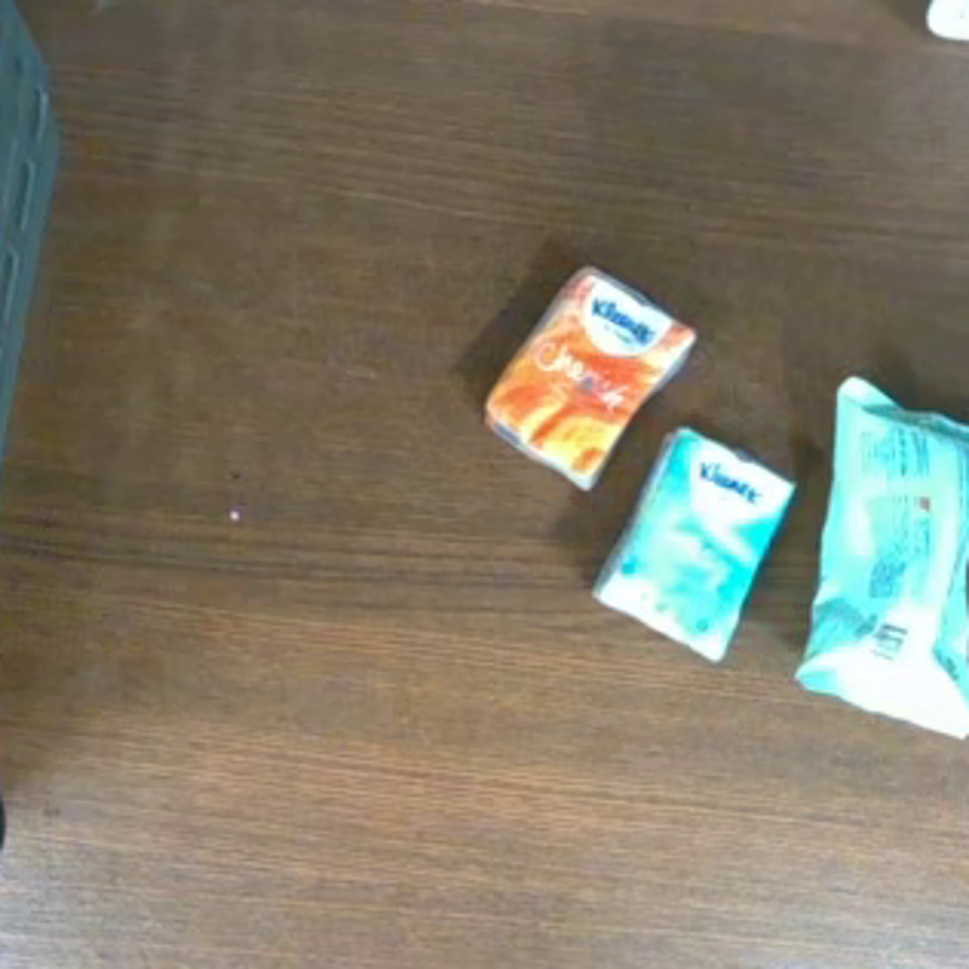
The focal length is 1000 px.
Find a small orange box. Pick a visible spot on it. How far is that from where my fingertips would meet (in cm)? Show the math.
Where the fingertips would meet: pixel (487, 775), depth: about 9.5 cm
Small orange box: pixel (599, 360), depth: about 39.5 cm
Forward = object depth - fingertip depth = 39.5 - 9.5 = 30.0 cm
Right of the fingertips: about 4.1 cm
Down from the fingertips: about -5.8 cm
Distance = sqrt(forward^2 + right^2 + down^2) = sqrt(30.0^2 + 4.1^2 + (-5.8)^2) = 30.8 cm
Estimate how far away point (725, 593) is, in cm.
37.6
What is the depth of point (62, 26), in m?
0.444
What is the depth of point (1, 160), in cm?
36.6
